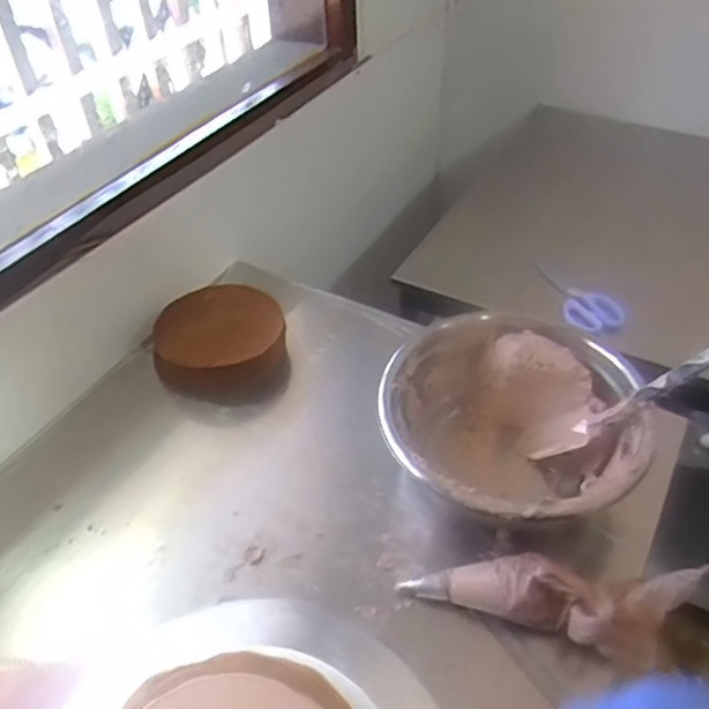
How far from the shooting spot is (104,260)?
40.18 inches

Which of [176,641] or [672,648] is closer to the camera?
[176,641]

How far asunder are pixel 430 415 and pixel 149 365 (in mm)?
387

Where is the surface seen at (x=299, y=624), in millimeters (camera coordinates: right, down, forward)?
(-41, 201, 494)

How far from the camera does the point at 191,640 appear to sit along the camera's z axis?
49.7 centimetres

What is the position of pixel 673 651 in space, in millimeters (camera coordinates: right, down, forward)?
(668, 622, 1387)

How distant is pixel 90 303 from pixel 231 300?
11.01 inches

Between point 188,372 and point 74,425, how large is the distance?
0.147 meters

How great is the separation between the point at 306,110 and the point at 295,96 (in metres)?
0.319

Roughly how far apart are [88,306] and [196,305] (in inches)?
9.74

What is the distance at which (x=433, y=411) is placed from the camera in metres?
0.789

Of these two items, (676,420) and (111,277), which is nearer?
(676,420)

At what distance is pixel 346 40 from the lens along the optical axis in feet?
3.816

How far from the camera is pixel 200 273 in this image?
43.02 inches

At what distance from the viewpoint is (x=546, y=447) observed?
2.487ft

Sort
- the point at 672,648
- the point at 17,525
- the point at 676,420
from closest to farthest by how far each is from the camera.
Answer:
the point at 17,525 < the point at 676,420 < the point at 672,648

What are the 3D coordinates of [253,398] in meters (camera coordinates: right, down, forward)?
(-0.127, 0.056, 0.835)

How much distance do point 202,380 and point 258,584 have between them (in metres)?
0.270

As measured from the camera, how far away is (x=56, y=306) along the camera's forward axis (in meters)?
0.993

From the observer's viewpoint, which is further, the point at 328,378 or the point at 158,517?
the point at 328,378

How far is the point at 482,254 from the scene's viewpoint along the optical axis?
1391mm

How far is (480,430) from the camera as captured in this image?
2.592ft

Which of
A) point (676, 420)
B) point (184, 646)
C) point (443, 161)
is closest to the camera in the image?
point (184, 646)
